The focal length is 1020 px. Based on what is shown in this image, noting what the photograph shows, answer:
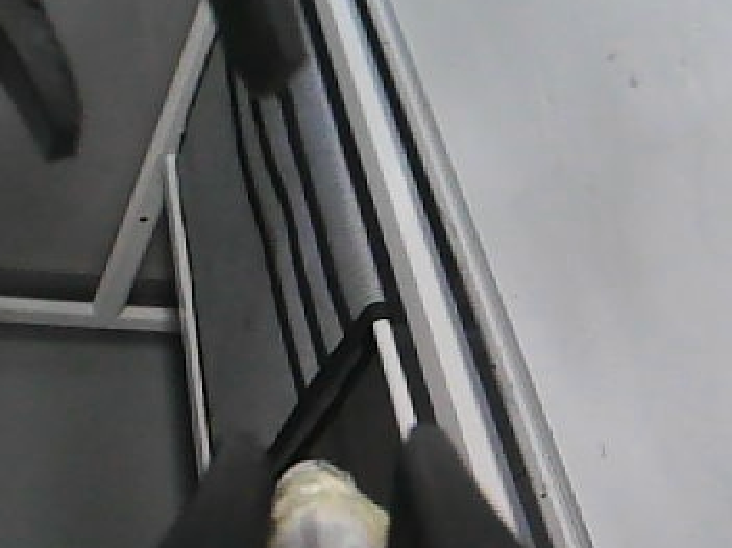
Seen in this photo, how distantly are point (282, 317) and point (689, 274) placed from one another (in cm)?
36.6

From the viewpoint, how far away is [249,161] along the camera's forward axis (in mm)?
771

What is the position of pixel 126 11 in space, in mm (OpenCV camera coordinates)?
(-221, -243, 930)

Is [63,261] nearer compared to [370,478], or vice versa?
[370,478]

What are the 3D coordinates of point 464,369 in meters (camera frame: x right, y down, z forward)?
(0.047, 0.046, 0.495)

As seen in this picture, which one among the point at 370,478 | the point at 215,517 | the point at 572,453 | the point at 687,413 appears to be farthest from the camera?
the point at 370,478

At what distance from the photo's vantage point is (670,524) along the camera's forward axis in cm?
35.9

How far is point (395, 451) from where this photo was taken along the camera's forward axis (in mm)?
573

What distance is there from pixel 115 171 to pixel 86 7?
0.225 meters

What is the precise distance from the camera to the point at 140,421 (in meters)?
1.289

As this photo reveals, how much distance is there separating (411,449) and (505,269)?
362 mm

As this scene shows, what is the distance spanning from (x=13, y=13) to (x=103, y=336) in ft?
4.083

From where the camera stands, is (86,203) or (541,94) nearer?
(541,94)

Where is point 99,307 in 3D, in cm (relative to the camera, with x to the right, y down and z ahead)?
(-33.1, 4.1, 126.1)

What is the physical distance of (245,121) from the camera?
79.3cm

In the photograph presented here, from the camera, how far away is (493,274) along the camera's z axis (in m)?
0.473

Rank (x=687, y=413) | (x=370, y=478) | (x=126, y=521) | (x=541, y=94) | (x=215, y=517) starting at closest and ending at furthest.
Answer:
(x=215, y=517)
(x=687, y=413)
(x=541, y=94)
(x=370, y=478)
(x=126, y=521)

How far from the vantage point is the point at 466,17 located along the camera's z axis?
512 millimetres

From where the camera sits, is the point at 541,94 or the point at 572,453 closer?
the point at 572,453

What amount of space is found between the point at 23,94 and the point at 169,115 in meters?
0.877

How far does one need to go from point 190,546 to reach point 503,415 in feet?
1.273

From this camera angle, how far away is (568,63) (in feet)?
1.416

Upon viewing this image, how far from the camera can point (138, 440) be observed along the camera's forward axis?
1.271 m
